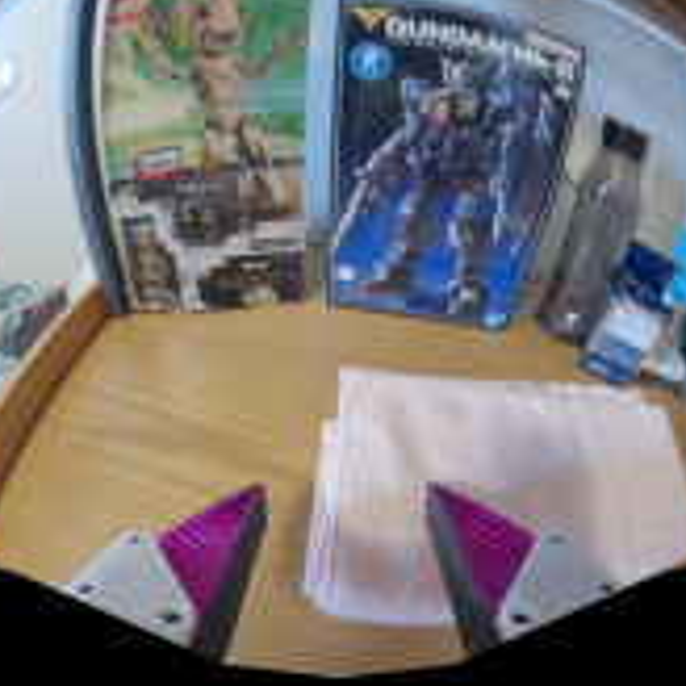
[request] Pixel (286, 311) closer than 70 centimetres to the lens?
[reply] Yes
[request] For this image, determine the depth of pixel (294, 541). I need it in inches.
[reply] The camera is separated from pixel (294, 541) by 8.0 inches.
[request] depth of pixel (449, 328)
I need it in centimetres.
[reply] The camera sees pixel (449, 328) at a depth of 37.0 centimetres.
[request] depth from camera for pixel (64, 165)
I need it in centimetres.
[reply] Relative to the camera, pixel (64, 165) sits at a depth of 46.3 centimetres.
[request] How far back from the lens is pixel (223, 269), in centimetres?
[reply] Seen from the camera, pixel (223, 269) lies at a depth of 34.5 centimetres.
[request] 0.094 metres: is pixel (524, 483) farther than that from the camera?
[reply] Yes
